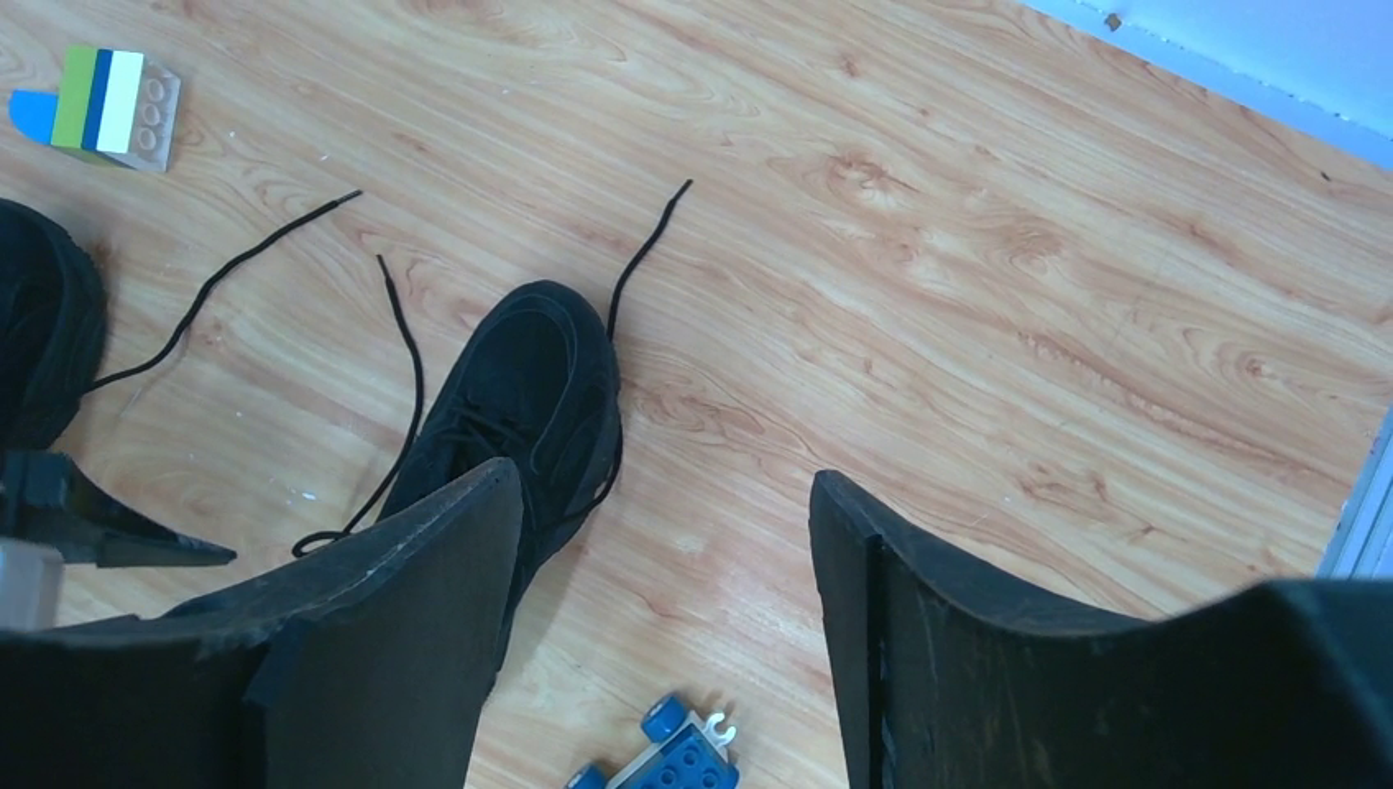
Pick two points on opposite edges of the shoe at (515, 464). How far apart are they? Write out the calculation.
Actual span ~ 10.7 cm
Endpoints: (430, 412), (590, 510)
Span in the image = sqrt((590 - 430)**2 + (510 - 412)**2) = 188 px
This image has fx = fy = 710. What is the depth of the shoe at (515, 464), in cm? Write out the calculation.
Distance = focal length * actual span / span in the image = 710 * 10.7 / 188 = 40.4 cm
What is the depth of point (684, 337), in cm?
44.6
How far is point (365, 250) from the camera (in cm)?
45.3
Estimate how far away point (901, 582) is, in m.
0.08
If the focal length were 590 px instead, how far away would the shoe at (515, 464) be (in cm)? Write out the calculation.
Distance = focal length * actual span / span in the image = 590 * 10.7 / 188 = 33.6 cm
